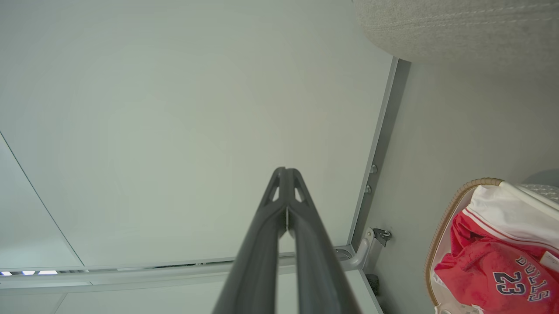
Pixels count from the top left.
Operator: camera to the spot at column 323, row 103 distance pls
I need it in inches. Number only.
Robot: 25.9
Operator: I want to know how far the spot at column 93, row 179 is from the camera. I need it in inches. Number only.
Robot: 26.7
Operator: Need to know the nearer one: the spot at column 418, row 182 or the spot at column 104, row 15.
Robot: spot at column 104, row 15
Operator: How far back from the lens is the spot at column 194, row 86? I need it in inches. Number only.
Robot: 23.4
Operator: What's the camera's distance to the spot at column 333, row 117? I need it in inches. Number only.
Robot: 26.9
